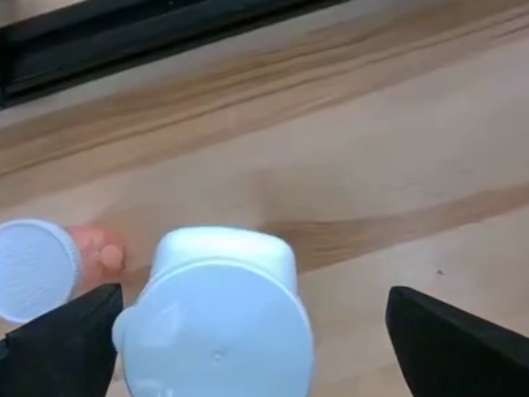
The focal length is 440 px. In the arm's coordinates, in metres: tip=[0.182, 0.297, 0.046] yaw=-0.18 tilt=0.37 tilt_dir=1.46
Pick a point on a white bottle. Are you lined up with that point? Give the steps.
White bottle: at (216, 341)
Spot straight below the gripper: (265, 306)
Offset right in the image ≈ -0.011 m
Offset up in the image ≈ -0.003 m
Image right, in the arm's axes = (cos(yaw), sin(yaw)) = (cos(-0.18), sin(-0.18)) = (0.984, -0.179)
Image up, in the arm's axes = (-sin(yaw), cos(yaw)) = (0.179, 0.984)
Move = offset right * image right + offset up * image up = -0.011 * (0.984, -0.179) + (-0.003) * (0.179, 0.984) = (-0.011, -0.001) m
New position = tip + move = (0.182, 0.297) + (-0.011, -0.001) = (0.171, 0.296) m
Distance to move = sqrt((-0.011)^2 + (-0.001)^2) = 0.011 m
Lined up (within 0.02 m)? 0.011 < 0.02, so yes
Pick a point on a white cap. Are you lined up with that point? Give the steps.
White cap: at (26, 267)
Spot straight below the gripper: (265, 306)
Offset right in the image ≈ -0.058 m
Offset up in the image ≈ 0.010 m
Image right, in the arm's axes = (cos(yaw), sin(yaw)) = (cos(-0.18), sin(-0.18)) = (0.984, -0.179)
Image up, in the arm's axes = (-sin(yaw), cos(yaw)) = (0.179, 0.984)
Move = offset right * image right + offset up * image up = -0.058 * (0.984, -0.179) + 0.010 * (0.179, 0.984) = (-0.055, 0.020) m
New position = tip + move = (0.182, 0.297) + (-0.055, 0.020) = (0.127, 0.317) m
Distance to move = sqrt((-0.055)^2 + 0.020^2) = 0.059 m
Lined up (within 0.02 m)? 0.059 >= 0.02, so no
